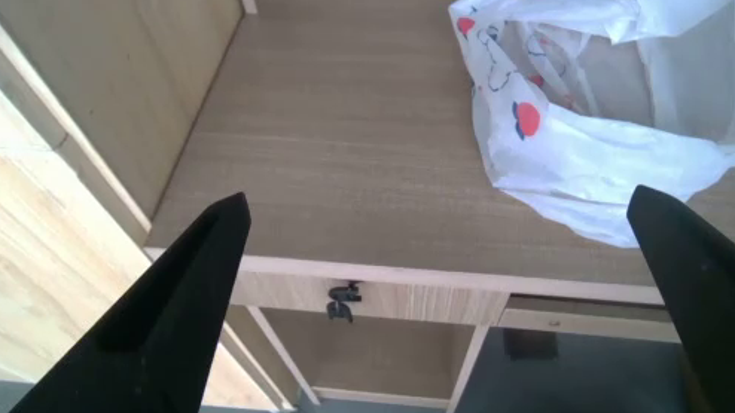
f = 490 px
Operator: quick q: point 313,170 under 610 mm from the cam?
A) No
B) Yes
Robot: B
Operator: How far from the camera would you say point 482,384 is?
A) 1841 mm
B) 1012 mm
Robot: B
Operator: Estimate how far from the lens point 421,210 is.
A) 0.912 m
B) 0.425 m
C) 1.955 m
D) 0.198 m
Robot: B
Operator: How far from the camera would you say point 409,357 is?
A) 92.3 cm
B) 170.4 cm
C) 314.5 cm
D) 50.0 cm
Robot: A
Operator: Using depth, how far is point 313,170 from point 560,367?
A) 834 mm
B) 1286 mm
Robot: A
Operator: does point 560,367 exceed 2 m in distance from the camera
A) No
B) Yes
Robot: A
